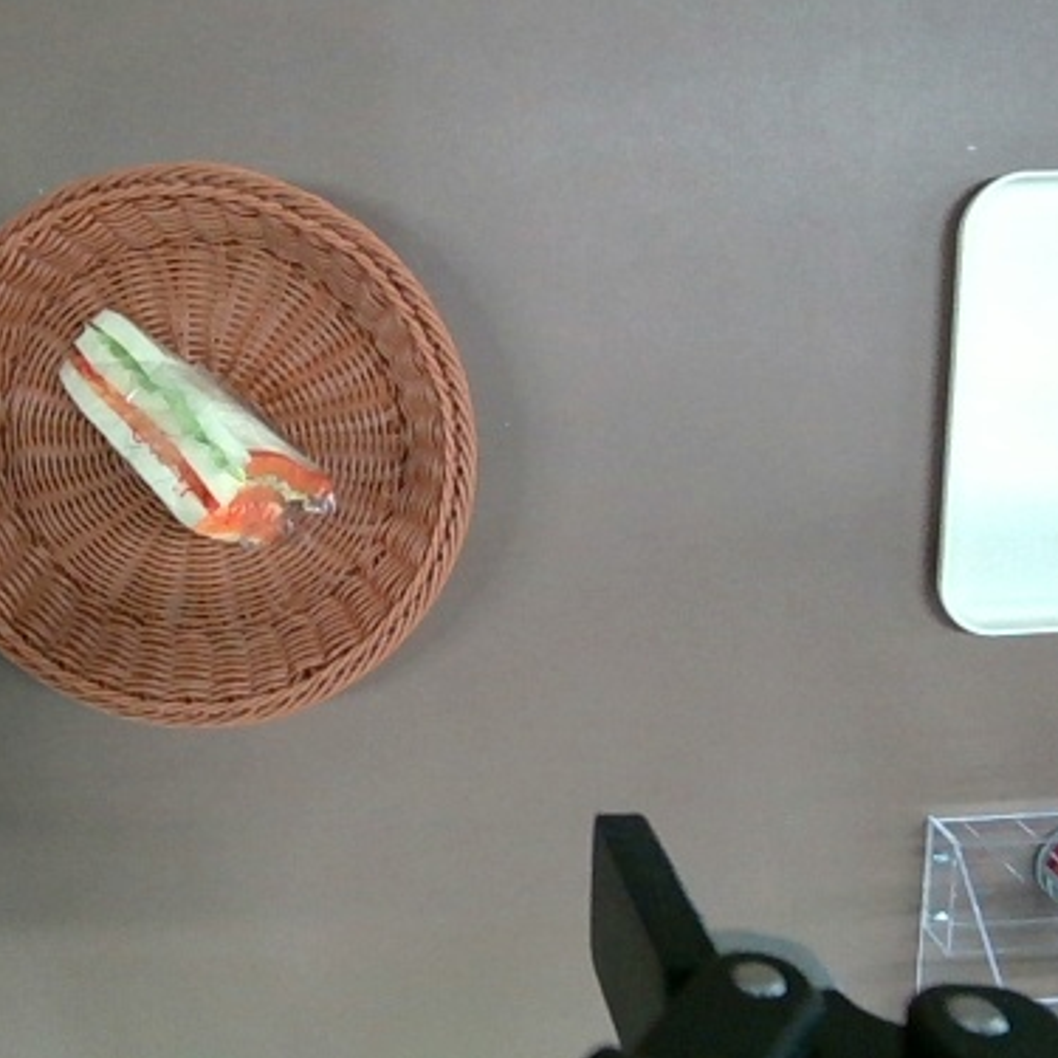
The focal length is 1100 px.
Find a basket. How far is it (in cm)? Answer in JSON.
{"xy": [156, 622], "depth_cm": 61.5}
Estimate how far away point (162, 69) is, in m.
0.574
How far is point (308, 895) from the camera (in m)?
0.670
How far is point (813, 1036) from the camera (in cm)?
9.9
